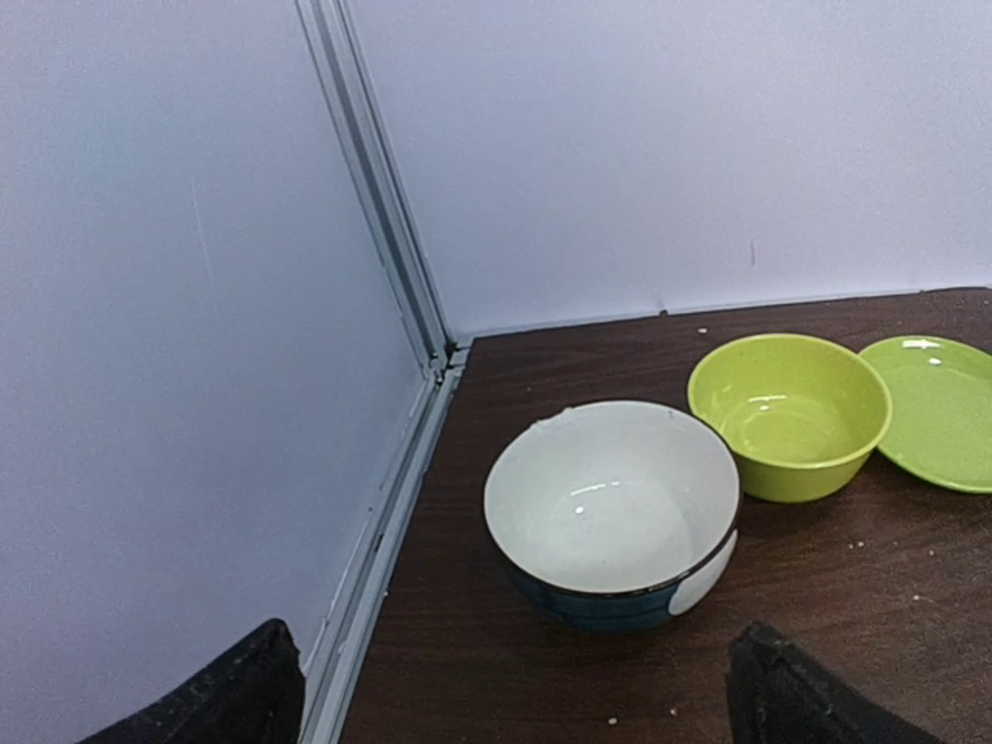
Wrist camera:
Question: From the green bowl @ (791, 411), is the gripper toward the right or left edge of the image?
Answer: left

Question: one word, left or right: which side of the white bowl @ (613, 512) is the green bowl @ (791, 411) on in the picture?
Answer: right

Question: Picture the gripper moving 0.14 m forward the way it points: would its fingertips end up past the green bowl @ (791, 411)? Answer yes or no.
Answer: no

